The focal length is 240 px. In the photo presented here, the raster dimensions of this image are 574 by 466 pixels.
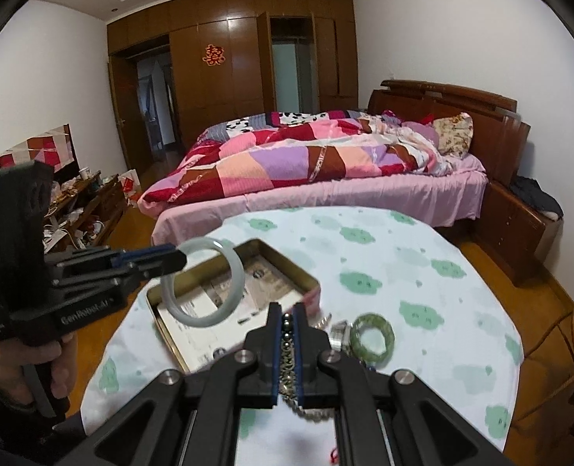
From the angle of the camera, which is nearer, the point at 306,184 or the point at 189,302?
the point at 189,302

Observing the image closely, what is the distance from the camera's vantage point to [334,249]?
0.415m

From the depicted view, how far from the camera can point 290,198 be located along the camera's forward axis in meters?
0.980

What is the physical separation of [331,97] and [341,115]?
121.9 cm

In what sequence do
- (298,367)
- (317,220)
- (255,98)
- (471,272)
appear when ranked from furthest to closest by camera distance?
(255,98) → (317,220) → (471,272) → (298,367)

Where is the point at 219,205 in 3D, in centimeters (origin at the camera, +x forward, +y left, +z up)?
(93.2, 26.9, 11.4)

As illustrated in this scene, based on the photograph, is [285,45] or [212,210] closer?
[212,210]

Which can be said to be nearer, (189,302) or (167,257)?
(167,257)

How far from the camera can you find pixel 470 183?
1114mm

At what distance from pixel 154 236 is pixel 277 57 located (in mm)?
3712

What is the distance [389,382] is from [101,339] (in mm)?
1420

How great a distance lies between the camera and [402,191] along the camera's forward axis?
1.057m

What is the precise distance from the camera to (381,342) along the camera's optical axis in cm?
25.8

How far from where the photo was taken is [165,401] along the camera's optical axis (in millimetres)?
50

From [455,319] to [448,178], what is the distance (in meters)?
1.195

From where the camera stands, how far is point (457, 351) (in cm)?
21.8

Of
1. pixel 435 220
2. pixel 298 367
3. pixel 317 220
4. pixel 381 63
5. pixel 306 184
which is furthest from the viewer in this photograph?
pixel 381 63

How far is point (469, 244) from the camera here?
4.247 ft

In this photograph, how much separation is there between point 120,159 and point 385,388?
356.9cm

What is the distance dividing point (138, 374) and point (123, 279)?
184 millimetres

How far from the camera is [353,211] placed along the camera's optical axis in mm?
507

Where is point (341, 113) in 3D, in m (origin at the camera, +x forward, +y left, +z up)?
(2.161, -0.547, 1.208)

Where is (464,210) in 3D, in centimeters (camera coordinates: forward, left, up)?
(118.1, -110.0, 16.0)
